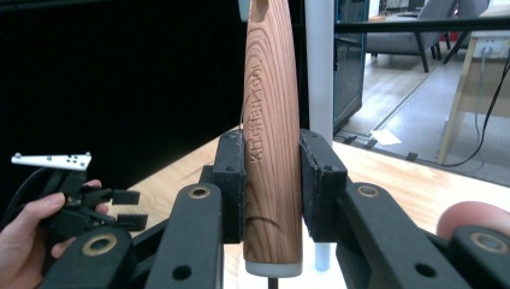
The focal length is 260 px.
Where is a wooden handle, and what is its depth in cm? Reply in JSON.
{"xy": [273, 242], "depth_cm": 8.4}
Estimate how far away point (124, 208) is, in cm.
47.8
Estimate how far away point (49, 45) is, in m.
0.867
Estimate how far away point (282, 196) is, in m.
0.088
